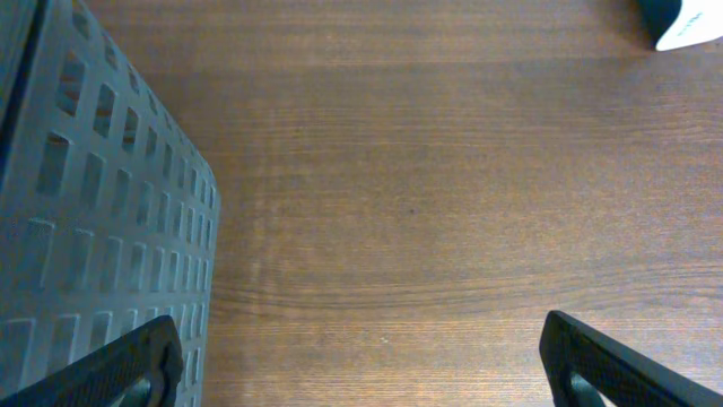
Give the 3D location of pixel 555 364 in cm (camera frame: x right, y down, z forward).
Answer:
(4.7, 3.9, 8.9)

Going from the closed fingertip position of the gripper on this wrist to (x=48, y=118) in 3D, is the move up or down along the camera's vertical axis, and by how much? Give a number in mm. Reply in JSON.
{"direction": "up", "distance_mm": 67}

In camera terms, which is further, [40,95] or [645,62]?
[645,62]

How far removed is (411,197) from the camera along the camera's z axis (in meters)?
0.386

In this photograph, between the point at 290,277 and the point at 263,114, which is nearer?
the point at 290,277

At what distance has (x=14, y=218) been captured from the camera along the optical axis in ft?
0.415

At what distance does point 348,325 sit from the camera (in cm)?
35.7

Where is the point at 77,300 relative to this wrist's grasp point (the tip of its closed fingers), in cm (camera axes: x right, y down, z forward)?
(-12.6, 0.9, 6.6)

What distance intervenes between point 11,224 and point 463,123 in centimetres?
37.5

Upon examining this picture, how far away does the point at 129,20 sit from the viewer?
0.455 meters

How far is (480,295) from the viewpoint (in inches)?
14.14

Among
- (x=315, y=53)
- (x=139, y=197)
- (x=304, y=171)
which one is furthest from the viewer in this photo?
(x=315, y=53)

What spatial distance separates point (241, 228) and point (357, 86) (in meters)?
0.205

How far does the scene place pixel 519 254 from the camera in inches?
14.45

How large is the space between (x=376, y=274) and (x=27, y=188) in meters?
0.283

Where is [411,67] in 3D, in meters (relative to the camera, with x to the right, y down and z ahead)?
(0.056, -0.159, 0.424)

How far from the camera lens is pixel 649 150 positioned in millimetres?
388

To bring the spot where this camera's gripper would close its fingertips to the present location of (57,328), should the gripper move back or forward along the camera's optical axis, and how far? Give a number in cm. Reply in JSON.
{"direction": "forward", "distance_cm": 5.6}

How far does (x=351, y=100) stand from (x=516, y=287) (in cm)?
26.5

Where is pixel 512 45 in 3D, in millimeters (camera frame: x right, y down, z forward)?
(174, -185, 426)

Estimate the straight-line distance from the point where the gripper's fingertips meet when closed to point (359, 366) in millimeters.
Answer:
279

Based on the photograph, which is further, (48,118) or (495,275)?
(495,275)

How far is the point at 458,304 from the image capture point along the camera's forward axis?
358 millimetres

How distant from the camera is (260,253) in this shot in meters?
0.378

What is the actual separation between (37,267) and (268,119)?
302 mm

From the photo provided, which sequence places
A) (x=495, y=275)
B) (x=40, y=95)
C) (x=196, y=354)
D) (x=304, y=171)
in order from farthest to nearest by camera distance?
1. (x=304, y=171)
2. (x=495, y=275)
3. (x=196, y=354)
4. (x=40, y=95)

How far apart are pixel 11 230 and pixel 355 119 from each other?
1.061 feet
